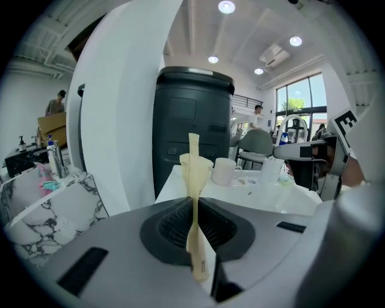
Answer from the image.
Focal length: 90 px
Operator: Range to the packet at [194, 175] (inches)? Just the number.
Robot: 4
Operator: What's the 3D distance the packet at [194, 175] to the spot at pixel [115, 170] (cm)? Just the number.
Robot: 27
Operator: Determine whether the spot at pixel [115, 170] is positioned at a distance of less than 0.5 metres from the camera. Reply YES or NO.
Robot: YES.
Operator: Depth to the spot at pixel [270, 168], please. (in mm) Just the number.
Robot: 346
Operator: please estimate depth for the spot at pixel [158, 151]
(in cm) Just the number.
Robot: 52
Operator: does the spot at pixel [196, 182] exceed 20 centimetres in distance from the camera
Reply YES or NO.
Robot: NO.
